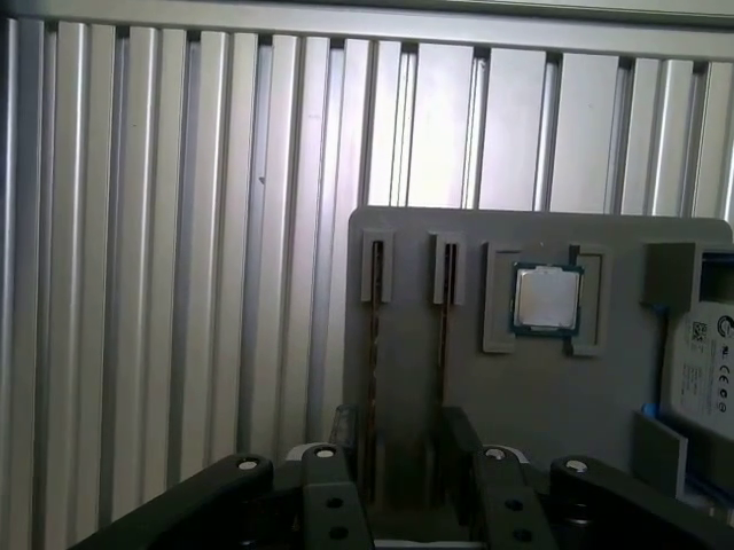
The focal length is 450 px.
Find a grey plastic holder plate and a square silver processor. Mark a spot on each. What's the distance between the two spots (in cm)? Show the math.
Grey plastic holder plate: at (548, 398), depth ≈ 24.6 cm
Square silver processor: at (546, 289), depth ≈ 23.1 cm
Offset across the image ≈ 6.0 cm
Depth offset = 24.6 - 23.1 = 1.5 cm
Distance = √(offset across the image² + depth offset²) = √(6.0² + 1.5²) = 6.2 cm
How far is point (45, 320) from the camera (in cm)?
25.9
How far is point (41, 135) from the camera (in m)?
0.252
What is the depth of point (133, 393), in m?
0.259
